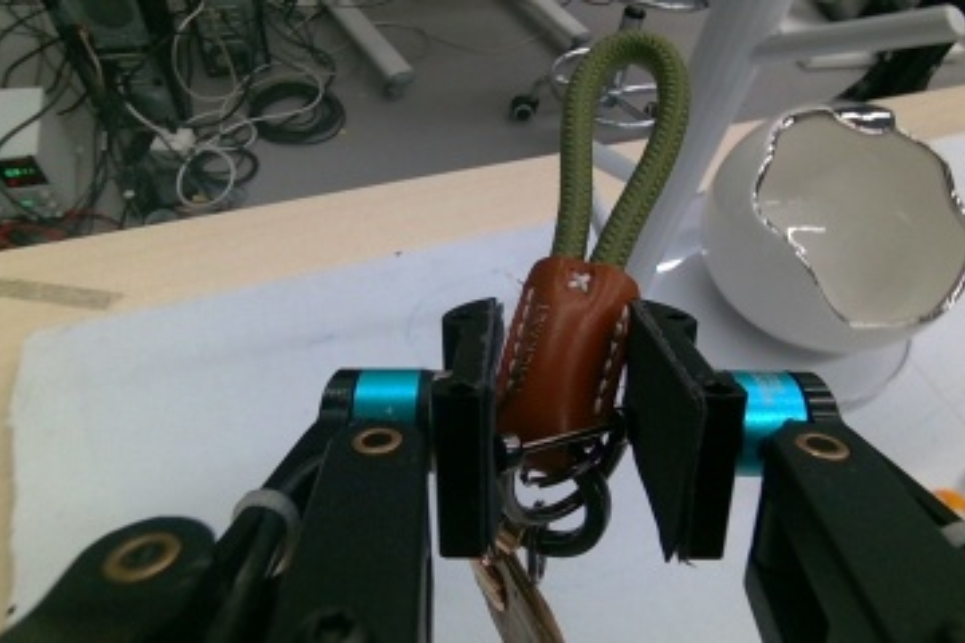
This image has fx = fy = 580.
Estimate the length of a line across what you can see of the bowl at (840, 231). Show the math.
Real size ≈ 13.4 cm
Edges: (749, 320), (923, 145)
Apparent size = √((923 - 749)² + (320 - 145)²) = 247 px
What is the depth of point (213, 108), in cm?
137.4
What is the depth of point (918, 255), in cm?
32.0
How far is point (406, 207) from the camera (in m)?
0.404
